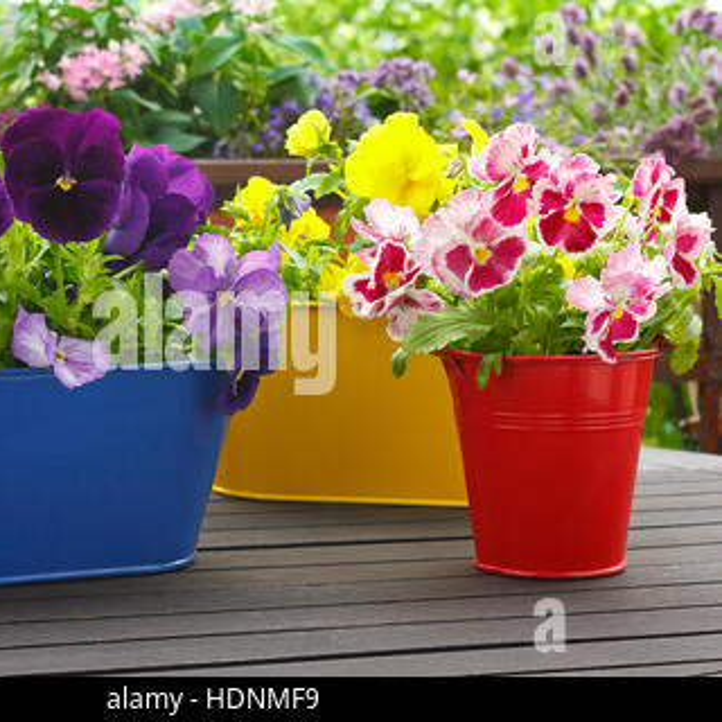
The photo places the potted plant @ (332,341) at a depth of 120 cm.
The photo places the red metal bucket at a depth of 101 cm.
Along the camera's viewing axis, the yellow metal planter @ (348,429) is 120 cm out.
